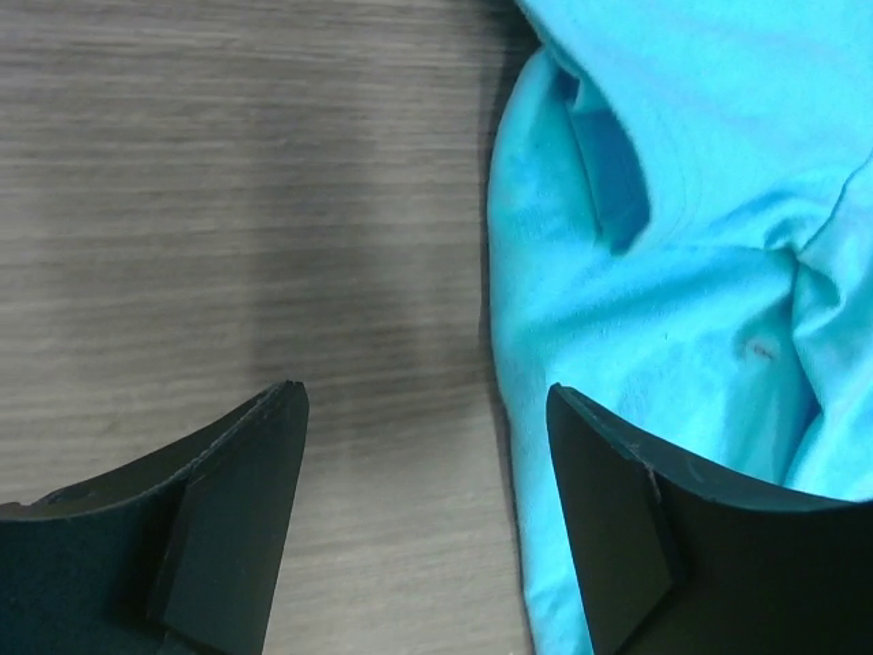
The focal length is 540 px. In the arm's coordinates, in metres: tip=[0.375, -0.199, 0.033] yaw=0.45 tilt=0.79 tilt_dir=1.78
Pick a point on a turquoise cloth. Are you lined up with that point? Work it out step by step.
Turquoise cloth: pixel (679, 194)
Where the gripper would land if lowered vertically: (412, 382)
Gap right in the picture ≈ 0.073 m
Gap up in the picture ≈ 0.057 m
Picture right, in the arm's axes = (cos(yaw), sin(yaw)) = (cos(0.45), sin(0.45)) = (0.900, 0.435)
Picture up, in the arm's axes = (-sin(yaw), cos(yaw)) = (-0.435, 0.900)
Move = gap right × picture right + gap up × picture up = 0.073 × (0.900, 0.435) + 0.057 × (-0.435, 0.900) = (0.041, 0.083) m
Target = tip + move = (0.375, -0.199) + (0.041, 0.083) = (0.416, -0.116) m
Distance to move = √(0.041² + 0.083²) = 0.093 m
Lined up (within 0.02 m)? 0.093 ≥ 0.02, so no
